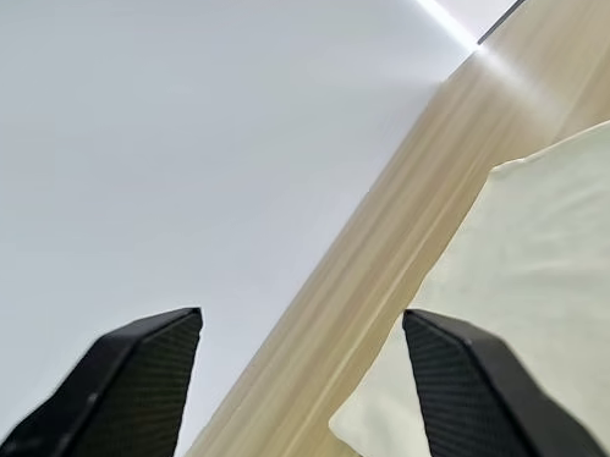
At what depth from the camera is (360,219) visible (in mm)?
689

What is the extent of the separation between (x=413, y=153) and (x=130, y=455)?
68.9cm

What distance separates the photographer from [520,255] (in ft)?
0.904

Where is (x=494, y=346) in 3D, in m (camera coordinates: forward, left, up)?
(0.068, -0.035, -0.022)

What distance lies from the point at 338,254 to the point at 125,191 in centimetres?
38.8

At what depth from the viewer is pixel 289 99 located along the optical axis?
0.762 m

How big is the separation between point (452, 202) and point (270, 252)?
0.372 metres

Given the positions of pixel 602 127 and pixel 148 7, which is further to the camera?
pixel 148 7

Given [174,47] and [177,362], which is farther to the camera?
[174,47]

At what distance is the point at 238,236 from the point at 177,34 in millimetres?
383

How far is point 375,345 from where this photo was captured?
1.144 ft

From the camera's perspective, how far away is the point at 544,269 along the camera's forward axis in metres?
0.247

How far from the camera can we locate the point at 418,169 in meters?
0.600

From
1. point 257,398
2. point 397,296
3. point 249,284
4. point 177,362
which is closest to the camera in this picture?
point 177,362

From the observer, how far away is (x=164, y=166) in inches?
26.61

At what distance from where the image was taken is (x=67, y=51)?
0.663m

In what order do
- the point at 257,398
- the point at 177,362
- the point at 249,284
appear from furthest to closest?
1. the point at 249,284
2. the point at 257,398
3. the point at 177,362

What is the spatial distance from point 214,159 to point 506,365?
689 mm

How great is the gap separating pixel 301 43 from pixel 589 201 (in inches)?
26.18

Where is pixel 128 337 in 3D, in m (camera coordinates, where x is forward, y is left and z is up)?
(0.068, 0.034, -0.021)

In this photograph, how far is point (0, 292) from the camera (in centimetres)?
57.7

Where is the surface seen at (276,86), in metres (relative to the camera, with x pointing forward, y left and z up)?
(0.759, 0.055, 0.274)

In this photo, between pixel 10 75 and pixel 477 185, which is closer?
pixel 477 185
